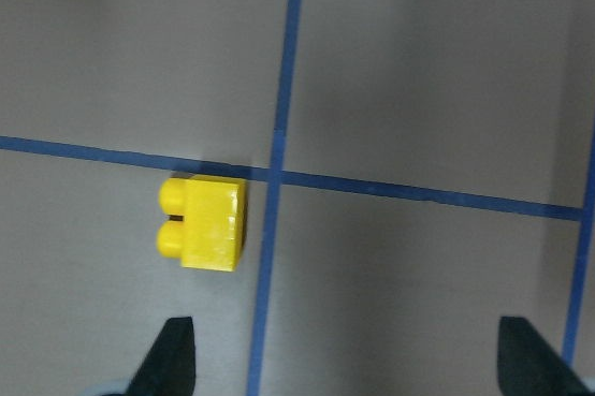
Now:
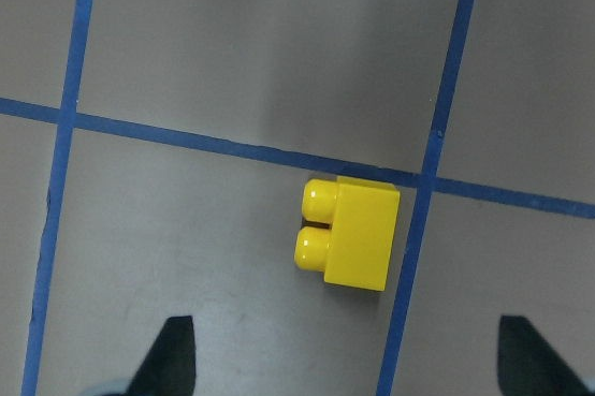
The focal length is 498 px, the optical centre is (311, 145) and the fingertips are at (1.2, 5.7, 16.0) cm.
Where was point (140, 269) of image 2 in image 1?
[32, 267]
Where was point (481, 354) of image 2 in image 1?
[335, 327]
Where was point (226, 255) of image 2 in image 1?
[104, 250]
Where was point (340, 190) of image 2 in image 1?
[188, 187]
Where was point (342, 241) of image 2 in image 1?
[194, 231]
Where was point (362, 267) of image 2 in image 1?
[213, 253]
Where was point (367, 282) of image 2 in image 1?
[220, 265]
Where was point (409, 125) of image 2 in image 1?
[255, 126]
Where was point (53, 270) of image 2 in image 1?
out of view
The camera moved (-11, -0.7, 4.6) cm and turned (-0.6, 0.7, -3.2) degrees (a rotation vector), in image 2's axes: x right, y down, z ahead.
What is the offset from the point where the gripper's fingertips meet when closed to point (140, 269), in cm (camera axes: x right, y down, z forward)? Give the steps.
In image 1: (32, 267)
Lens distortion: small
Corrected for the turn = (32, 267) rotated by (0.6, -0.7, 3.2) degrees = (18, 246)
Disparity in x = 18 - 140 = -122 px
Pixels from centre = 18 - 311 = -293 px
Depth = (focal length * move right - pixels from centre * move ahead) / disparity = (498 * (-11) - (-293) * 4.6) / (-122) = (-5478 - (-1347.8)) / (-122) = -4130.2 / (-122) = 33.9 cm
Right of the camera = (x - centre x) * depth / focal length = (140 - 311) * 33.9 / 498 = -11.6 cm
Down from the camera = (y - centre y) * depth / focal length = (269 - 145) * 33.9 / 498 = 8.4 cm
From the fingertips = (right, down, depth) - fingertips = (-11.6, 8.4, 33.9) - (1.2, 5.7, 16.0) = (-12.8, 2.7, 17.9) cm
Is that point where the fingertips would close? no
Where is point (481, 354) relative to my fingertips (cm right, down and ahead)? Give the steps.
In image 1: (335, 327)
Lens distortion: small
Corrected for the turn = (335, 327) rotated by (0.6, -0.7, 3.2) degrees = (319, 322)
Disparity in x = 319 - 481 = -162 px
Pixels from centre = 319 - 311 = 8 px
Depth = (focal length * move right - pixels from centre * move ahead) / disparity = (498 * (-11) - 8 * 4.6) / (-162) = (-5478 - 36.8) / (-162) = -5514.8 / (-162) = 34.0 cm
Right of the camera = (x - centre x) * depth / focal length = (481 - 311) * 34.0 / 498 = 11.6 cm
Down from the camera = (y - centre y) * depth / focal length = (354 - 145) * 34.0 / 498 = 14.3 cm
From the fingertips = (right, down, depth) - fingertips = (11.6, 14.3, 34.0) - (1.2, 5.7, 16.0) = (10.4, 8.6, 18.0) cm
Is that point where the fingertips would close? no
